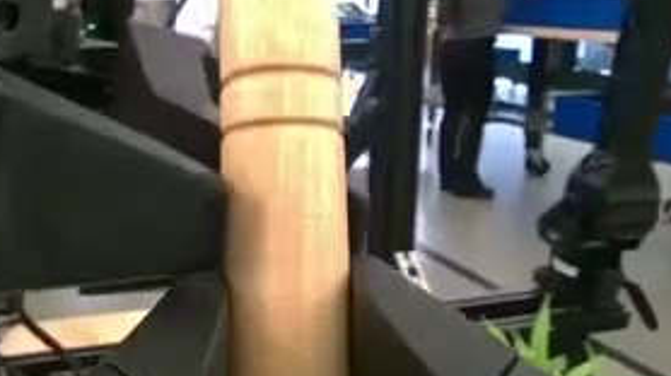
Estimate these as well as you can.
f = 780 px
The wooden-handled small rake near (x=286, y=145) lies at roughly 9.8 centimeters from the camera.
When the spot at (x=372, y=343) and the spot at (x=83, y=362) are compared by distance to the camera, the closer is the spot at (x=372, y=343).
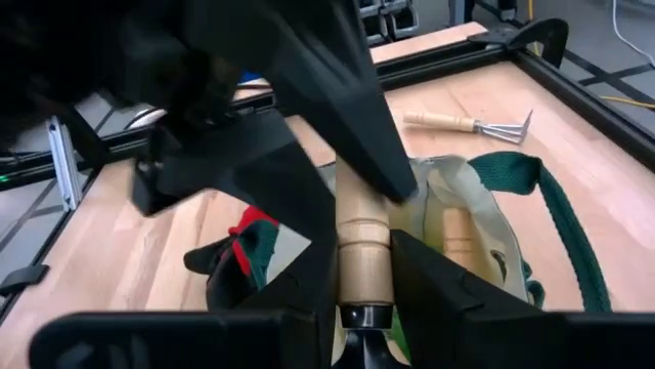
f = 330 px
The spot at (x=508, y=277) lies at roughly 16.5 centimeters from the camera.
When the spot at (x=361, y=295) and the spot at (x=103, y=203) are compared by distance to the camera, the closer is the spot at (x=361, y=295).
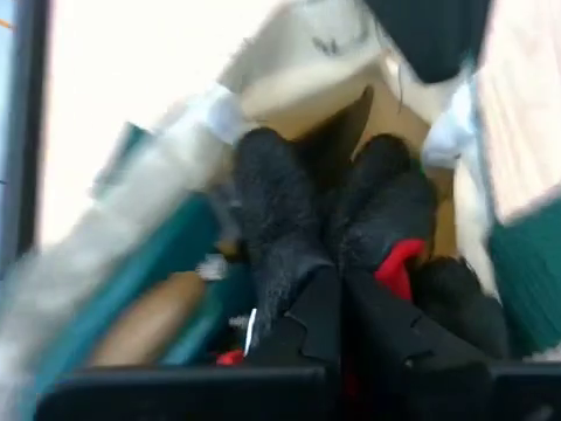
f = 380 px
The red-and-black glove near (x=310, y=211) lies at roughly 11.1 centimeters from the camera.
When the spot at (x=73, y=43) and the spot at (x=546, y=36) are compared by distance to the camera, the closer is the spot at (x=546, y=36).
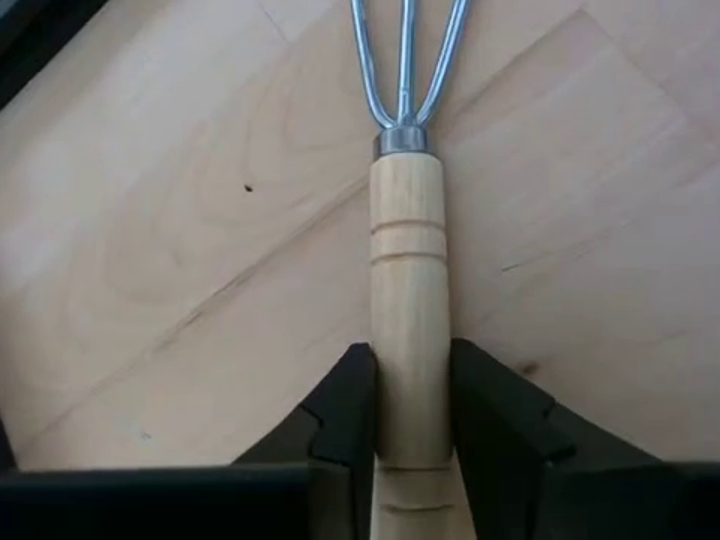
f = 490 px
The rake near (x=410, y=300) lies at roughly 9.5 centimeters from the camera.
When the spot at (x=29, y=297) and the spot at (x=471, y=132) are compared by distance to the camera, the closer is the spot at (x=471, y=132).
